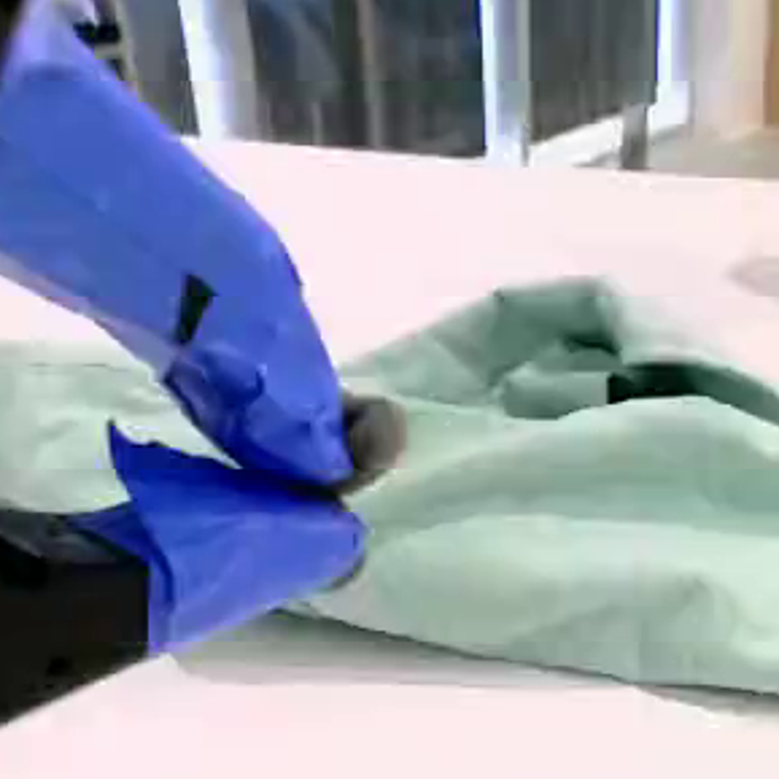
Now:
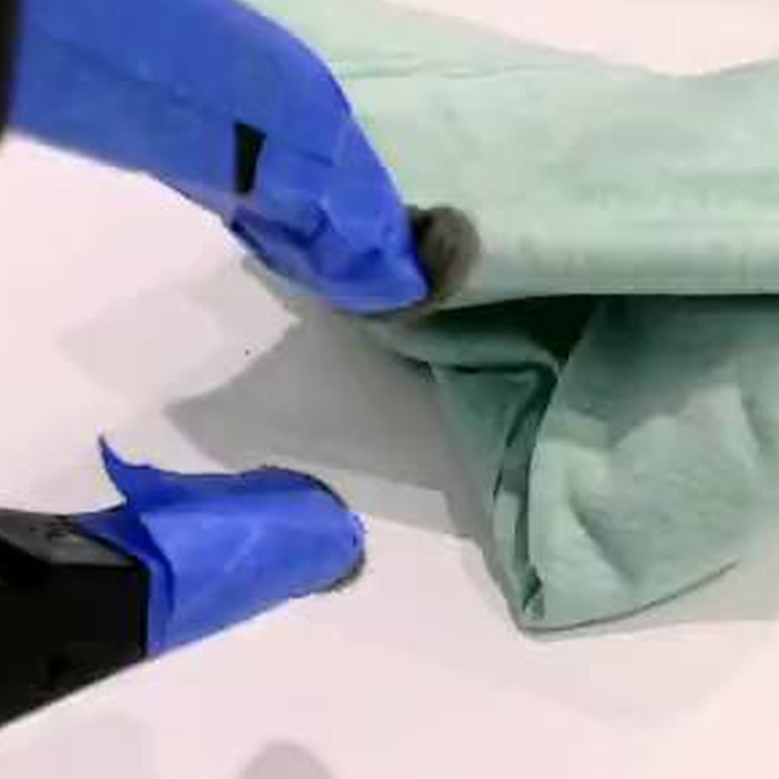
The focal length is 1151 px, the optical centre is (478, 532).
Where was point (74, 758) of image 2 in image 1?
out of view
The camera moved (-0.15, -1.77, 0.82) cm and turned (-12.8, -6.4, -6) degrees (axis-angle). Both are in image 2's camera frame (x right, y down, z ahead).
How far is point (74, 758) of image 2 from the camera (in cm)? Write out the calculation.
In image 1: out of view, so can't triangulate
Depth by eye ≈ 17.1 cm
